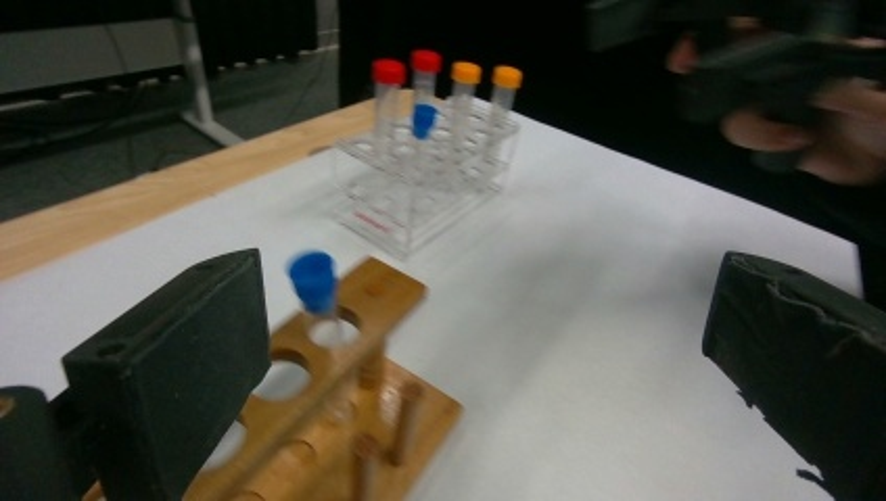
> depth of the blue cap at pixel column 312, row 268
6.3 inches
> Need to know how long the blue cap at pixel column 312, row 268 is before moving on.
0.9 inches
> Planning a pinch grasp on the blue cap at pixel column 312, row 268: how wide is it?
0.6 inches
